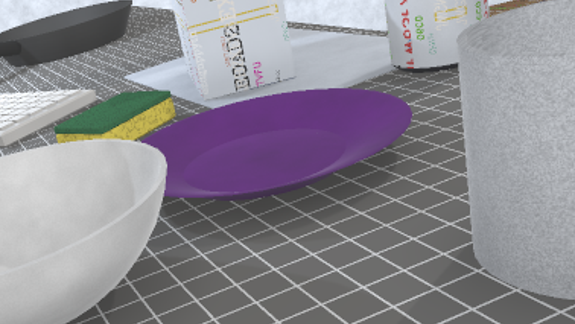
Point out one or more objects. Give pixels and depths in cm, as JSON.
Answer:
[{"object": "sponge", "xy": [119, 117], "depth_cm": 56.4}, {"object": "box", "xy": [233, 26], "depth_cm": 63.8}]

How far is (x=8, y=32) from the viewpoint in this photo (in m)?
1.169

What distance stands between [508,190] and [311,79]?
0.375 m

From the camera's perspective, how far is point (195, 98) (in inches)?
26.36

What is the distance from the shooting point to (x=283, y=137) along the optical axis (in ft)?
1.665

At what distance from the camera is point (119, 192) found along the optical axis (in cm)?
38.9

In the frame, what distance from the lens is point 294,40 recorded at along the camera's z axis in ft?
2.686

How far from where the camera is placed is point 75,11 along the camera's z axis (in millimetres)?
1233

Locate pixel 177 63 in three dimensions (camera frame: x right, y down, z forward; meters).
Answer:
(-0.128, -0.115, 0.837)

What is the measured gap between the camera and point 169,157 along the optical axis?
0.494m

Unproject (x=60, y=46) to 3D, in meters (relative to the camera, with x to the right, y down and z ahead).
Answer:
(-0.332, -0.172, 1.035)

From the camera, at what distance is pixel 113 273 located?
0.300 m
